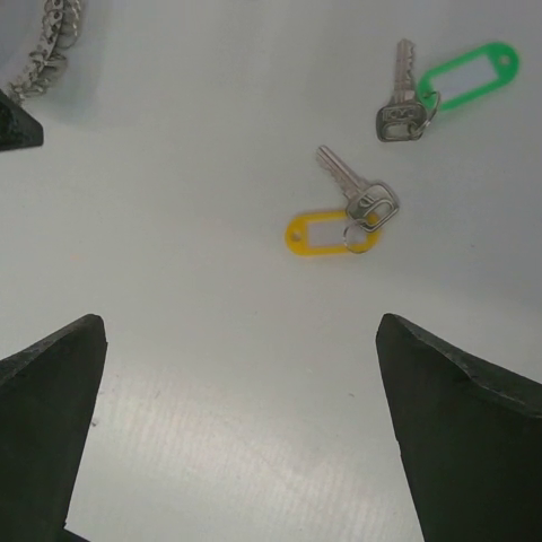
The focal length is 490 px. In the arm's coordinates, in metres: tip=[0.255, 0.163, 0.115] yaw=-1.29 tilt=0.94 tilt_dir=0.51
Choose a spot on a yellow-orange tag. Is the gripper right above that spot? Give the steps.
Yellow-orange tag: pixel (344, 216)
Going straight down, the gripper lands at: (302, 306)
Error right in the picture ~ 0.022 m
Error up in the picture ~ 0.047 m
Picture right, in the arm's axes = (cos(yaw), sin(yaw)) = (cos(-1.29), sin(-1.29)) = (0.277, -0.961)
Picture up, in the arm's axes = (-sin(yaw), cos(yaw)) = (0.961, 0.277)
Move = error right * picture right + error up * picture up = 0.022 * (0.277, -0.961) + 0.047 * (0.961, 0.277) = (0.051, -0.008) m
Target = tip + move = (0.255, 0.163) + (0.051, -0.008) = (0.306, 0.155) m
Distance to move = sqrt(0.051**2 + (-0.008)**2) = 0.052 m
Lined up (within 0.02 m)? 0.052 >= 0.02, so no
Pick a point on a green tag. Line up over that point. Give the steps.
Green tag: pixel (440, 85)
Going straight down, the gripper lands at: (302, 306)
Error right in the picture ~ 0.069 m
Error up in the picture ~ 0.110 m
Picture right, in the arm's axes = (cos(yaw), sin(yaw)) = (cos(-1.29), sin(-1.29)) = (0.277, -0.961)
Picture up, in the arm's axes = (-sin(yaw), cos(yaw)) = (0.961, 0.277)
Move = error right * picture right + error up * picture up = 0.069 * (0.277, -0.961) + 0.110 * (0.961, 0.277) = (0.125, -0.036) m
Target = tip + move = (0.255, 0.163) + (0.125, -0.036) = (0.380, 0.127) m
Distance to move = sqrt(0.125**2 + (-0.036)**2) = 0.130 m
Lined up before moving (within 0.02 m)? 0.130 >= 0.02, so no
